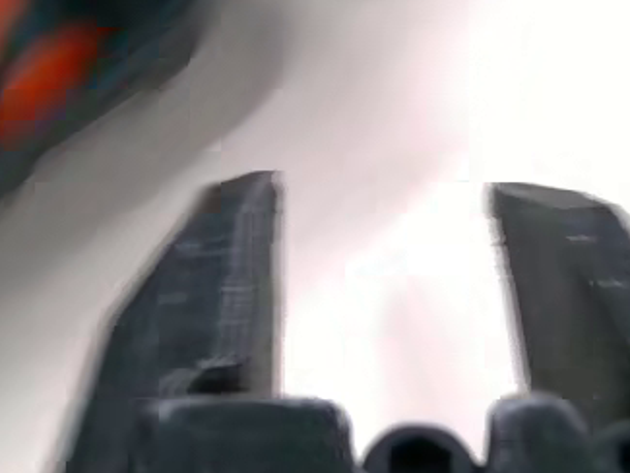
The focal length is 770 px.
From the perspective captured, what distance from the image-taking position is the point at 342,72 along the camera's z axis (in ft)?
0.53

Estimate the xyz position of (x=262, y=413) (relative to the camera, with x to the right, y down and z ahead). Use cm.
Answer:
(-0.4, 1.4, 6.4)

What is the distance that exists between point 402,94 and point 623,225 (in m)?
0.08

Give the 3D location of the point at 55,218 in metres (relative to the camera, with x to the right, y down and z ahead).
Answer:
(-0.051, -0.004, 0.154)

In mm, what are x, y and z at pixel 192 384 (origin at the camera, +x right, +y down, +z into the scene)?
(-11, 13, 69)

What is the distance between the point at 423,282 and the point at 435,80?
0.140 ft

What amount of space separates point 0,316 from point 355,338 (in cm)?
6.8

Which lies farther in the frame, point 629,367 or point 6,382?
point 6,382

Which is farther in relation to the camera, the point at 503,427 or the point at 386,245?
the point at 386,245

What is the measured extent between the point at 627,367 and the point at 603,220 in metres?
0.02

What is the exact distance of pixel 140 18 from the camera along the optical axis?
146mm

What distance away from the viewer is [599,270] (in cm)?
7.6

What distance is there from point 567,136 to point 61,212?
10.3 centimetres

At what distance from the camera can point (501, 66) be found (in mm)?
161

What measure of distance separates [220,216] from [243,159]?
0.227 ft

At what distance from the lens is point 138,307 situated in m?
0.07

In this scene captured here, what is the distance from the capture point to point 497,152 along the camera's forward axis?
156 millimetres

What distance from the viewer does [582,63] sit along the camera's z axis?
0.16 metres

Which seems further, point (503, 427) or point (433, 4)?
point (433, 4)

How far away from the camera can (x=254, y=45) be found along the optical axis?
162 mm

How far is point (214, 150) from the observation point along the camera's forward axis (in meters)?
0.16
